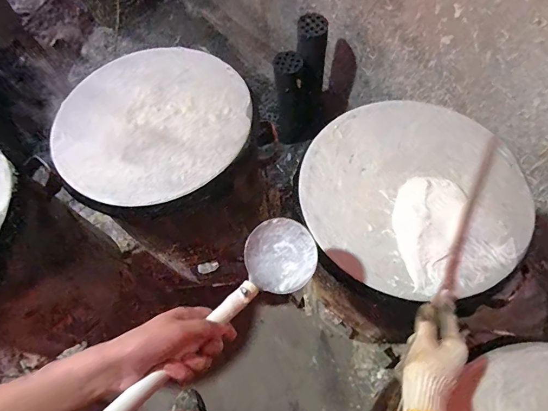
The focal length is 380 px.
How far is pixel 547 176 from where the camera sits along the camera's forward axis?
105.7 centimetres

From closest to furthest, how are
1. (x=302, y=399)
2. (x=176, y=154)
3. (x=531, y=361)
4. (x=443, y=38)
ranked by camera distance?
(x=531, y=361) → (x=176, y=154) → (x=443, y=38) → (x=302, y=399)

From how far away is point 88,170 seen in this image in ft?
2.121

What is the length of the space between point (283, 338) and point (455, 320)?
0.857 meters

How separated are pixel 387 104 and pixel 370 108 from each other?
32mm

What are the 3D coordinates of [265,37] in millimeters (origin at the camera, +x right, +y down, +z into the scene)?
(-35, -736, 1640)

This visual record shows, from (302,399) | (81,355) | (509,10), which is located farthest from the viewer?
(302,399)

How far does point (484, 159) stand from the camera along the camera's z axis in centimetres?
62.0

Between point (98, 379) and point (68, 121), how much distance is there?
0.536 metres

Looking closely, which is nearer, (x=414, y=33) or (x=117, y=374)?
(x=117, y=374)

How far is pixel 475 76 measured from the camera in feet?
3.443

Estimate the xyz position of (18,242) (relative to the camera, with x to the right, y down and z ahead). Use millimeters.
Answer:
(-465, 67, 689)

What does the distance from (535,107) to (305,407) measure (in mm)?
1074

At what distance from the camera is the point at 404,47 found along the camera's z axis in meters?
1.154

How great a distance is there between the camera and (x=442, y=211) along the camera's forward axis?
57.7 centimetres

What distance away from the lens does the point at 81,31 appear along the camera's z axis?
1.846 m

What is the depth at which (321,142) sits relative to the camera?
0.680 metres

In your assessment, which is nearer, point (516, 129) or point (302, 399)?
point (516, 129)

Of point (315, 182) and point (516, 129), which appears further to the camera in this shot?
point (516, 129)

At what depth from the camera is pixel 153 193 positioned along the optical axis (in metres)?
0.634

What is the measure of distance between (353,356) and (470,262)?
79.5 cm

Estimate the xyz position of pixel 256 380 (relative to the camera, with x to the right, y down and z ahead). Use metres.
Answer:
(-0.057, 0.565, 1.217)

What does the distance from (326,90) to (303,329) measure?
925 mm
